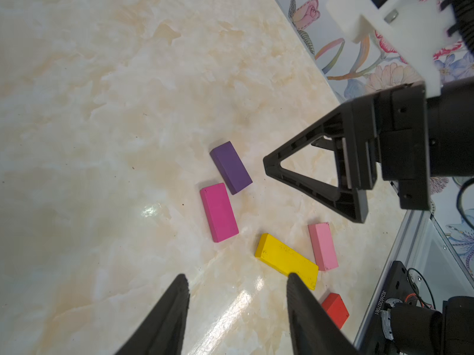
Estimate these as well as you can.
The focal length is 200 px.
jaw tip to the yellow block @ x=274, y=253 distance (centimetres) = 16
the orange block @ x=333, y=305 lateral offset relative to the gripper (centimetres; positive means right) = +13
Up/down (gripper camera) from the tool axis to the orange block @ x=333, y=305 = down
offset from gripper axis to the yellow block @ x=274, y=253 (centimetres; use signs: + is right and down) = +4, +11
